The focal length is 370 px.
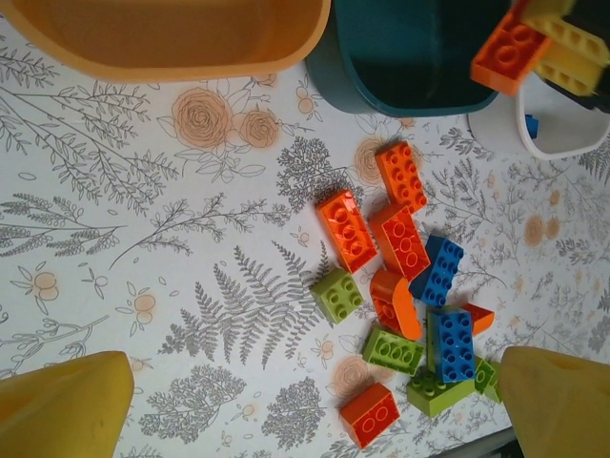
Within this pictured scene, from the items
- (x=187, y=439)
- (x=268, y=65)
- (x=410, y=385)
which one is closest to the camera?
(x=268, y=65)

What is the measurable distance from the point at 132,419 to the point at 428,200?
0.304m

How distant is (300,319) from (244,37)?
0.215m

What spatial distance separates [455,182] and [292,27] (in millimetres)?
227

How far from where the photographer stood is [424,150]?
0.349 meters

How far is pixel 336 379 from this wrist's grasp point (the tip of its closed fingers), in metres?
0.259

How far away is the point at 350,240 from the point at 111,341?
0.619 ft

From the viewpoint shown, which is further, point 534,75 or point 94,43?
point 534,75

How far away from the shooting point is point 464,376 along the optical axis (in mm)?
342

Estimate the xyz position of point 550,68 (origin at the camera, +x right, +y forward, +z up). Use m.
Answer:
(0.166, 0.252, 0.110)

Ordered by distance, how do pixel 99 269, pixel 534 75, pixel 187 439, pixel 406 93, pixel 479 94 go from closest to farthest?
1. pixel 99 269
2. pixel 187 439
3. pixel 479 94
4. pixel 406 93
5. pixel 534 75

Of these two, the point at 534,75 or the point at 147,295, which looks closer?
the point at 147,295

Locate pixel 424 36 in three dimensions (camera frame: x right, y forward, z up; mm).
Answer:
(104, 329, 172)

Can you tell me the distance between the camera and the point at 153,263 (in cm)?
24.7

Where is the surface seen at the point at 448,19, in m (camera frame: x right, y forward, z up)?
(0.124, 0.325, 0.185)

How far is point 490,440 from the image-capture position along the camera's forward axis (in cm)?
45.8

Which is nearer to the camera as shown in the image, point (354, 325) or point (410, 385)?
point (354, 325)

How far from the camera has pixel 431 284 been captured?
347 millimetres

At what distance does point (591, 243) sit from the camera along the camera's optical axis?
521 mm

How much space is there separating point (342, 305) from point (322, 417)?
4.37 inches

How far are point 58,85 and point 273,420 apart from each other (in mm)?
282

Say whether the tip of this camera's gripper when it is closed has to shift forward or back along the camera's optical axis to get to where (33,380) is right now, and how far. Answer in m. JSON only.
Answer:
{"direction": "back", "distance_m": 0.019}

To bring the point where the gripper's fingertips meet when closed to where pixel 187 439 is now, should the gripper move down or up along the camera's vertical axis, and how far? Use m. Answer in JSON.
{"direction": "down", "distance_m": 0.121}

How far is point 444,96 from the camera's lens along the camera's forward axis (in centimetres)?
32.3

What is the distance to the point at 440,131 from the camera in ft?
1.168

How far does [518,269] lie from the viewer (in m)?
0.444

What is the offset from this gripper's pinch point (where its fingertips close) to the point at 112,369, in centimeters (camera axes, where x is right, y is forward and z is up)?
(-4.7, -0.8, 0.2)
